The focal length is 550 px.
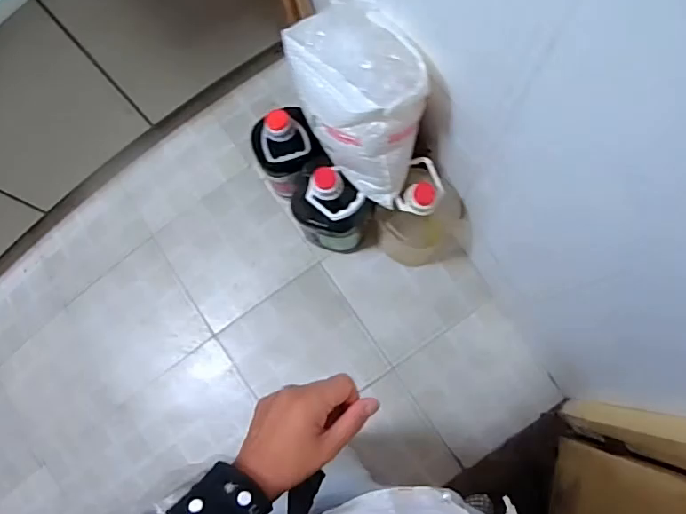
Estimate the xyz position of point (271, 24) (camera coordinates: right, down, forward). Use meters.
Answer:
(-0.194, -0.646, 1.404)

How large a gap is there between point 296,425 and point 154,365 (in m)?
1.028

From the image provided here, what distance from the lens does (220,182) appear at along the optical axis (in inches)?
54.13

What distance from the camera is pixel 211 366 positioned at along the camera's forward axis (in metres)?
1.294

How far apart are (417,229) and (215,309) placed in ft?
1.806

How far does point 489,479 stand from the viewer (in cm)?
118.5

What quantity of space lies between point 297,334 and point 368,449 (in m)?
0.327

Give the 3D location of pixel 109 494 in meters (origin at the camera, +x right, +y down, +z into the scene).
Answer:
(-0.616, 0.602, 1.233)

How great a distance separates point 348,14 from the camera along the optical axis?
82.2cm

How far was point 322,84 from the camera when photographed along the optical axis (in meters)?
0.832

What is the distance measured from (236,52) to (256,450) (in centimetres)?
125.4

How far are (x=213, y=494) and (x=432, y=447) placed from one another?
98.7cm

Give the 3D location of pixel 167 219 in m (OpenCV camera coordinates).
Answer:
(-0.447, -0.103, 1.355)

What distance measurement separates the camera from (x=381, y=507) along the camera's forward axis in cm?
35.9

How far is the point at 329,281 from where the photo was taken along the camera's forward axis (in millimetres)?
1305

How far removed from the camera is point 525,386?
1.238 metres

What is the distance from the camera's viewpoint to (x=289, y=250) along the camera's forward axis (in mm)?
1346
